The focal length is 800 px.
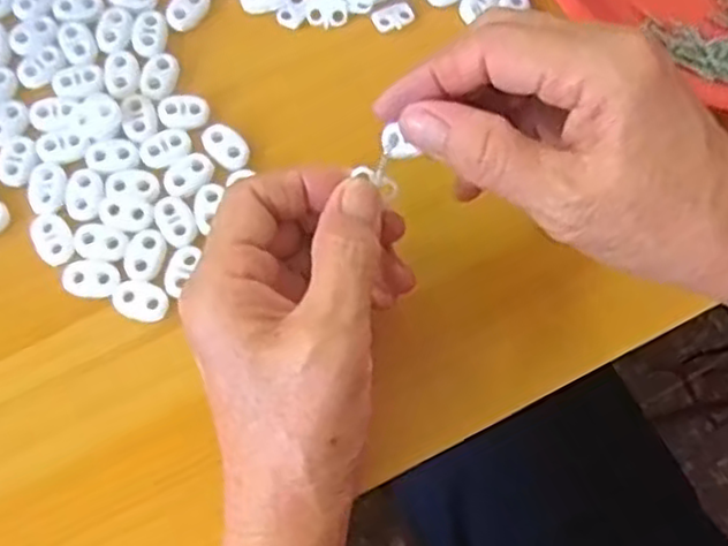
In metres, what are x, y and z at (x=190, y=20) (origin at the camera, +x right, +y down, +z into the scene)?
(-0.079, -0.115, 0.365)

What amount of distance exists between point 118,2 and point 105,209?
10.0 cm

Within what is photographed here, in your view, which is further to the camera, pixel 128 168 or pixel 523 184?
pixel 128 168

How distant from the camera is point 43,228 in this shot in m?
0.329

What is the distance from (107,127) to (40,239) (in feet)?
0.185

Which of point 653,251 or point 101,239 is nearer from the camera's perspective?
point 653,251

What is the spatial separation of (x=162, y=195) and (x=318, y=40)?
104 millimetres

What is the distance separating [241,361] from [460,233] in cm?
12.0

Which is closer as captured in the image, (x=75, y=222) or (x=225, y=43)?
(x=75, y=222)

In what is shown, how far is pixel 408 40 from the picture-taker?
37.4cm

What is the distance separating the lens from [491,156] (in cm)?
26.6

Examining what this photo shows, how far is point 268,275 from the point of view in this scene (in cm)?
27.8

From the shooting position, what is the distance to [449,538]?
0.416 metres

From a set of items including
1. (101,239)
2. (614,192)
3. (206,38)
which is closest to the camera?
(614,192)

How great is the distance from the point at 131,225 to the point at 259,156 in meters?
0.063

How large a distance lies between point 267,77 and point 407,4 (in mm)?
74

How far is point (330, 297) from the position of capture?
0.842ft

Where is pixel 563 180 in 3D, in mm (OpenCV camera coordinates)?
(63, -29, 261)

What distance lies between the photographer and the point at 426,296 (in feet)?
1.108

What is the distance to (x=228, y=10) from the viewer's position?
14.57 inches

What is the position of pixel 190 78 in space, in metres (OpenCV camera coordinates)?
(-0.078, -0.087, 0.360)

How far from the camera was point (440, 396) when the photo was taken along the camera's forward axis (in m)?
0.335

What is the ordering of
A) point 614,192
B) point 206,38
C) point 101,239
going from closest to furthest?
point 614,192, point 101,239, point 206,38
